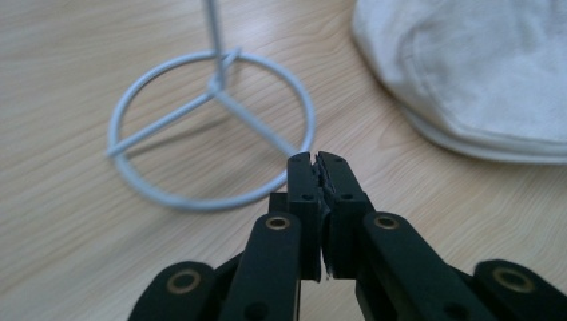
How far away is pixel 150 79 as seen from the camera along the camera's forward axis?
0.219 meters

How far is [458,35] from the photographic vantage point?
189mm

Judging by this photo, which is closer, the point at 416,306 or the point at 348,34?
the point at 416,306

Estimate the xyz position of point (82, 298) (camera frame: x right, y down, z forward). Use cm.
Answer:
(-9.9, 6.8, 14.1)

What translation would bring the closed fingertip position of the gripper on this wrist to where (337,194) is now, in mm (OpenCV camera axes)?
(5, 2, -33)

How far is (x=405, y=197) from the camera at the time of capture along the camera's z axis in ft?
0.586

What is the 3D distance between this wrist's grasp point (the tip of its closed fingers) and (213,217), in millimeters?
76

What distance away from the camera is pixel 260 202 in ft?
0.563

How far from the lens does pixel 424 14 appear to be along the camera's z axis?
0.210 meters

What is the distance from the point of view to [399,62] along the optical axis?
212 mm

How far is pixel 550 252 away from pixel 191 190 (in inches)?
8.26

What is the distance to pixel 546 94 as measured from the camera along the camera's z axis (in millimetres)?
182

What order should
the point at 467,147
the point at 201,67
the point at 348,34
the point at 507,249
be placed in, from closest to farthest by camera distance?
the point at 507,249
the point at 467,147
the point at 201,67
the point at 348,34

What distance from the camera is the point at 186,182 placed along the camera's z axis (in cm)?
17.6

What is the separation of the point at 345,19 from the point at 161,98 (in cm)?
18.2

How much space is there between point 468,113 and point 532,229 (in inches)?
3.08

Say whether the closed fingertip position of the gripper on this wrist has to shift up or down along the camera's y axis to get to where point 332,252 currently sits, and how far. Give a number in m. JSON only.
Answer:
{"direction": "down", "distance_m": 0.018}

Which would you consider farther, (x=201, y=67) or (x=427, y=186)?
(x=201, y=67)

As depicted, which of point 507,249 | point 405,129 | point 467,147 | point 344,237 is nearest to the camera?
point 344,237

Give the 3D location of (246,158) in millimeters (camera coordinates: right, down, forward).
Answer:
(-24, -1, 188)

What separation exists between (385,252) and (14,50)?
310 mm

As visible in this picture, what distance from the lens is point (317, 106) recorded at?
0.214 meters

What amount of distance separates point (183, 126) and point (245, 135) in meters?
0.043

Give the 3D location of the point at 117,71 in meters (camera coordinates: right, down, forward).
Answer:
(-0.129, -0.069, 0.223)

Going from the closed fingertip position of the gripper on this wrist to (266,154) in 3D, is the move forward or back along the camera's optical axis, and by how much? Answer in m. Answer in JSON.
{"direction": "forward", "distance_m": 0.076}

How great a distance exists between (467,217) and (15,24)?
37.7 cm

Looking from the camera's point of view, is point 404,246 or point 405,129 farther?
point 405,129
